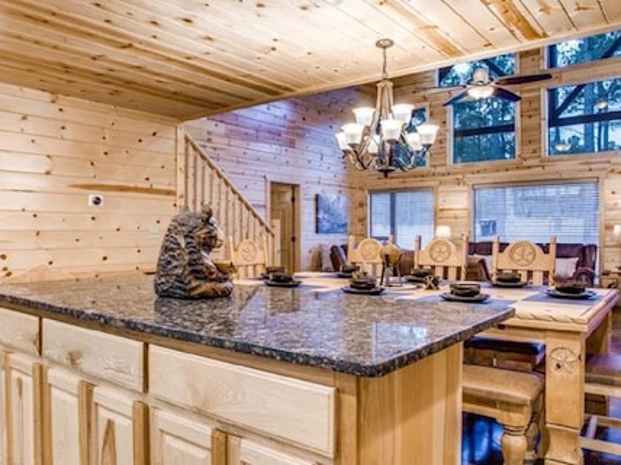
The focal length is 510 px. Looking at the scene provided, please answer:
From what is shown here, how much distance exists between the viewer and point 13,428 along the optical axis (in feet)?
7.01

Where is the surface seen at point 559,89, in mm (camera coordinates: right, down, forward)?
(4270, -2469, 8822)

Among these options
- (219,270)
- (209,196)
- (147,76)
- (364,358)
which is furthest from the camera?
(209,196)

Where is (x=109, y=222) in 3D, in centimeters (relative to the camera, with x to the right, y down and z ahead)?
(-202, -10, 502)

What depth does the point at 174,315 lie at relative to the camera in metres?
1.65

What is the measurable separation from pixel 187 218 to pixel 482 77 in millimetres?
4240

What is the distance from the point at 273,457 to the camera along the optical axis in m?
1.23

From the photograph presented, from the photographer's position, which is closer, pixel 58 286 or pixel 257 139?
pixel 58 286

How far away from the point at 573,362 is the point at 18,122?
450 cm

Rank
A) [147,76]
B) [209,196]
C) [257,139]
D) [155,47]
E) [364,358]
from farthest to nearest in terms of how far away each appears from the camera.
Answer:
[257,139] > [209,196] > [147,76] > [155,47] > [364,358]

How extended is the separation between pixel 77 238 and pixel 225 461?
3998 millimetres

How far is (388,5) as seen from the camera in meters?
2.89

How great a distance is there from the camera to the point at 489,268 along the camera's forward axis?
8.24 meters

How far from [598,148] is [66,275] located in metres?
8.11

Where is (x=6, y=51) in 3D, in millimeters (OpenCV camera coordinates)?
(-2136, -1274, 3480)

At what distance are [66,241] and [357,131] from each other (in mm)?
2872

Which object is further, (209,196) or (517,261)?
(209,196)

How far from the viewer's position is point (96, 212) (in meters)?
4.91

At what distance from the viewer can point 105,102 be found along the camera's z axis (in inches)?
193

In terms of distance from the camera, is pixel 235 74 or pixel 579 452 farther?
pixel 235 74

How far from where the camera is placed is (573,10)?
117 inches

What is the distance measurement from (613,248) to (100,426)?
857 centimetres

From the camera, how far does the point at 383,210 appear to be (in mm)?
10663
